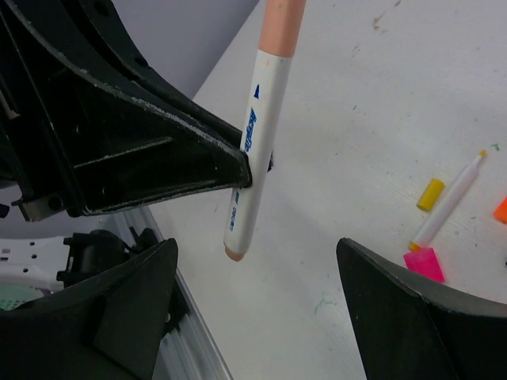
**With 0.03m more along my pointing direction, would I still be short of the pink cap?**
Yes

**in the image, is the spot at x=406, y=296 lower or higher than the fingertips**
Lower

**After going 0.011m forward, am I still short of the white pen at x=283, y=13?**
Yes

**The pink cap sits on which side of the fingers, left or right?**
right

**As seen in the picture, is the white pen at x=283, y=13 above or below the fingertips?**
Above

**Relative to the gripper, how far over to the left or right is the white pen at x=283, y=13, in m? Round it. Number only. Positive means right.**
0.01

